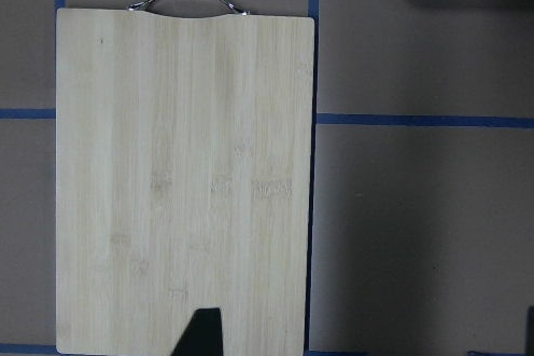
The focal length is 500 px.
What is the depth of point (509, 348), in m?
0.502
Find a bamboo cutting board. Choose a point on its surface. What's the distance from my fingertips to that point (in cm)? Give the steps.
Where the fingertips would meet: at (369, 320), depth ≈ 16.0 cm
Bamboo cutting board: at (184, 182), depth ≈ 47.0 cm
Ahead = object depth - fingertip depth = 47.0 - 16.0 = 31.0 cm
Right of the fingertips ≈ -15.0 cm
Down from the fingertips ≈ -1.8 cm
Distance = sqrt(ahead^2 + right^2 + down^2) = sqrt(31.0^2 + (-15.0)^2 + (-1.8)^2) = 34.5 cm
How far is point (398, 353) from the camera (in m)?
0.501
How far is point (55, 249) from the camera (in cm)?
48.8
